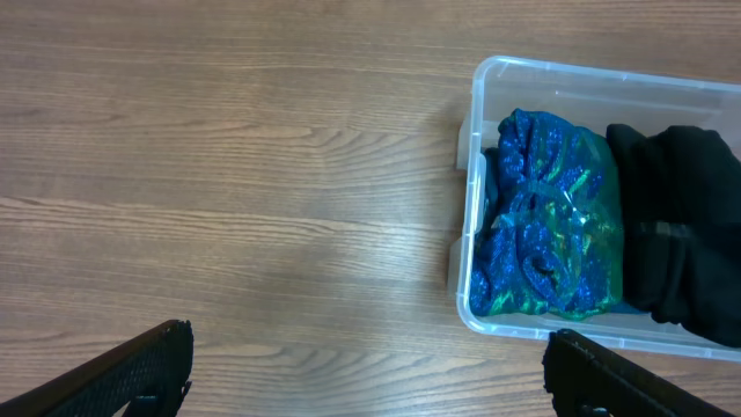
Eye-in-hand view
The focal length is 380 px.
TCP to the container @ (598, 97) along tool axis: 36.4 cm
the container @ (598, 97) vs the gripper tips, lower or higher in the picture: Higher
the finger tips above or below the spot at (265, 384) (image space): Above
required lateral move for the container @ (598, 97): Right
